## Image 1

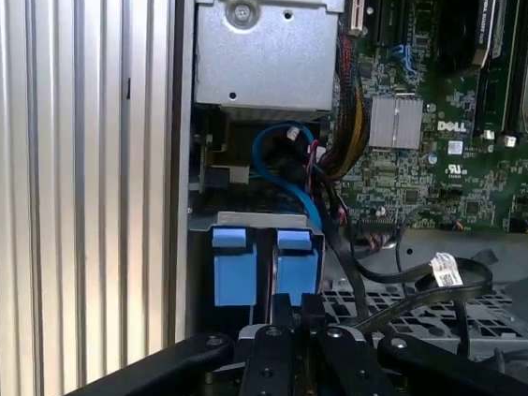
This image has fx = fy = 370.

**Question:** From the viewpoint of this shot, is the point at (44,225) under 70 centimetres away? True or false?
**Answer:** true

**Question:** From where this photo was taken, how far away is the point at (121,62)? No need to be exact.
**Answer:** 32 centimetres

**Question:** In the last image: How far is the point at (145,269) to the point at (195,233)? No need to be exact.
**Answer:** 19 centimetres

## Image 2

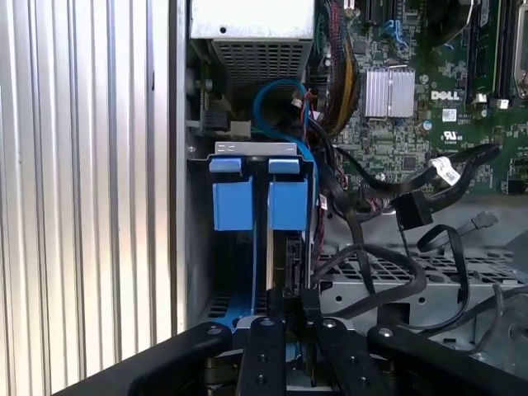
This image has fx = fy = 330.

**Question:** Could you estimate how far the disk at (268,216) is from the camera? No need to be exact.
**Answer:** 18 centimetres

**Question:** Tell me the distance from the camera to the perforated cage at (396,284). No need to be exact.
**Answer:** 24 centimetres

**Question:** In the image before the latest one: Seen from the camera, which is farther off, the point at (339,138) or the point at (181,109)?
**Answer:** the point at (339,138)

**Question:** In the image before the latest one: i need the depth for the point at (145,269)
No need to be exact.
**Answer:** 35 centimetres

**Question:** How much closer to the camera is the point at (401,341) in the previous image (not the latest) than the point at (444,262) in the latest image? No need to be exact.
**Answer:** 19 centimetres

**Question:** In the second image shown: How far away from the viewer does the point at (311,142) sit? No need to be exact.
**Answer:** 24 centimetres

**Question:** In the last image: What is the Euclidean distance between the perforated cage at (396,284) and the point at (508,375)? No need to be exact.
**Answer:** 16 centimetres

